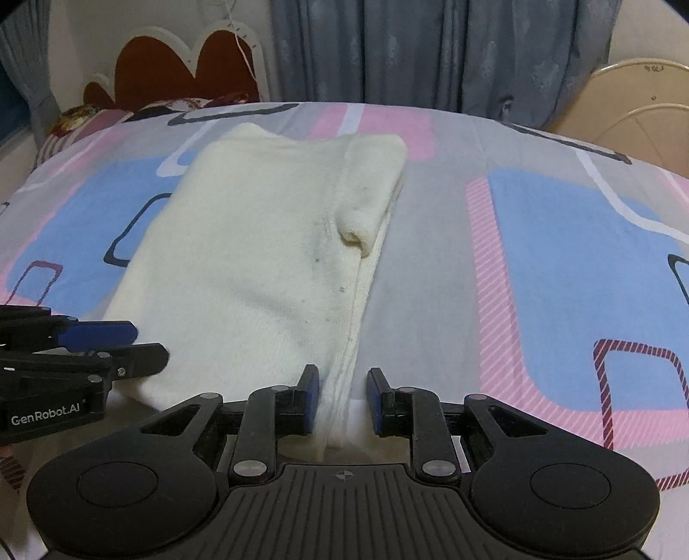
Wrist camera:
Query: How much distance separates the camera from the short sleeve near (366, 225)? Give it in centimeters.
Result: 17.4 centimeters
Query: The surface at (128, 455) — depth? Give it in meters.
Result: 0.051 meters
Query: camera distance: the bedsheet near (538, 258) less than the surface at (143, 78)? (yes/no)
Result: Yes
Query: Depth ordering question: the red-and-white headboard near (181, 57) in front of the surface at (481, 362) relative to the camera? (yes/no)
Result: No
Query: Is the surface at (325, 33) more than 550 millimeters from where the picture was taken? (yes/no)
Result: Yes
